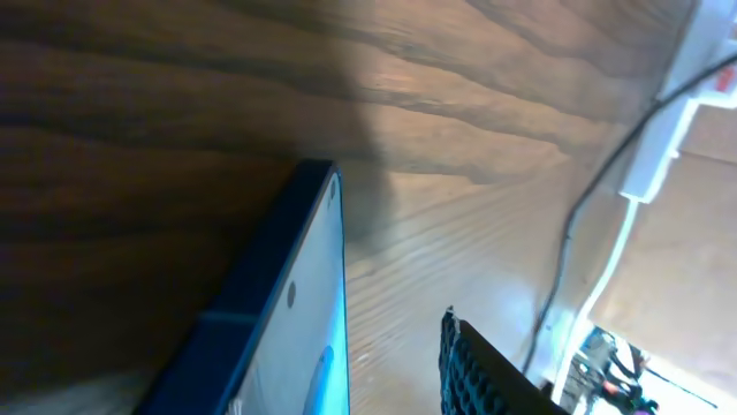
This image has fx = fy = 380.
<question>Guess how far the socket seen at column 708, row 40 is from the lens.</question>
<answer>301 millimeters</answer>
<question>Which is nearest the camera out of the spot at pixel column 532, row 242 and the spot at pixel column 174, row 273?</question>
<answer>the spot at pixel column 174, row 273</answer>
<question>Distance from camera to the spot at pixel column 653, row 127: does it exceed 740 millimeters? Write 1 for yes and 0 for no.</question>
<answer>0</answer>
<question>Give the depth of the spot at pixel column 494, row 60 relative to the camera.</question>
<answer>116 millimeters</answer>
